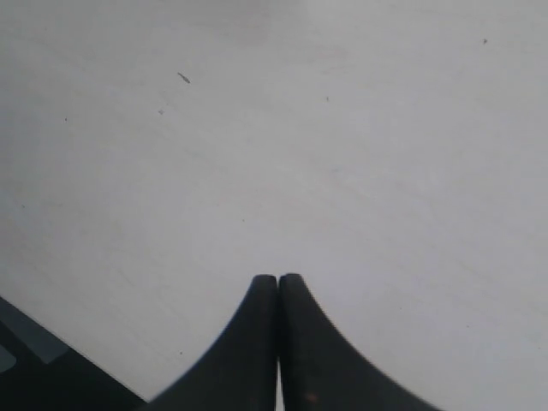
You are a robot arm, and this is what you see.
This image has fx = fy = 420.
> How far off is the spot at (318, 196) from whoever took this picture (mm)?
289 mm
> How far away from the viewer does the spot at (195, 277) sit (mm)?
300 mm
> What's the additional depth of the spot at (27, 216) compared with the spot at (454, 188) (mm)?
75 mm
